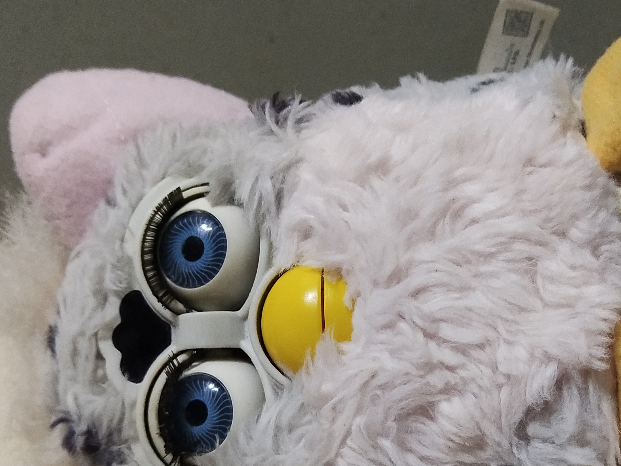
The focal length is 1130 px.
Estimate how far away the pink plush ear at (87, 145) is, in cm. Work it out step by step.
Opposite edges: (62, 238), (245, 101)
Real size: about 4.7 cm
Size in pixels = sqrt((245 - 62)^2 + (238 - 101)^2) = 229 px
Depth = focal length * real size / size in pixels = 1130 * 4.7 / 229 = 23.2 cm
